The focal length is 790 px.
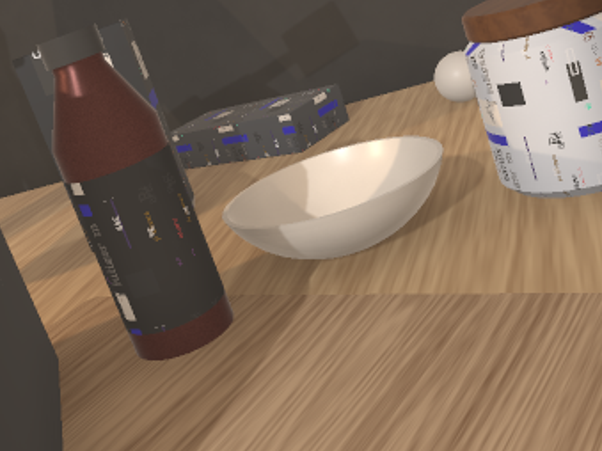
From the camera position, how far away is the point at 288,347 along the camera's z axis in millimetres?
361

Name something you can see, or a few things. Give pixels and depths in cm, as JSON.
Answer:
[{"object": "bottle", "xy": [132, 203], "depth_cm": 36.3}, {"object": "bowl", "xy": [334, 192], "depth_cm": 51.2}, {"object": "ball", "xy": [453, 79], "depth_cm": 65.9}, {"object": "jar", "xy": [560, 87], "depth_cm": 39.4}]

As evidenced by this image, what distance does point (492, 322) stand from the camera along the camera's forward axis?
0.328 meters

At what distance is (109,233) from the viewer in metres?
0.368

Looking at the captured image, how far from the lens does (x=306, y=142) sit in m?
0.706

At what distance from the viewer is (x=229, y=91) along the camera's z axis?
0.867m
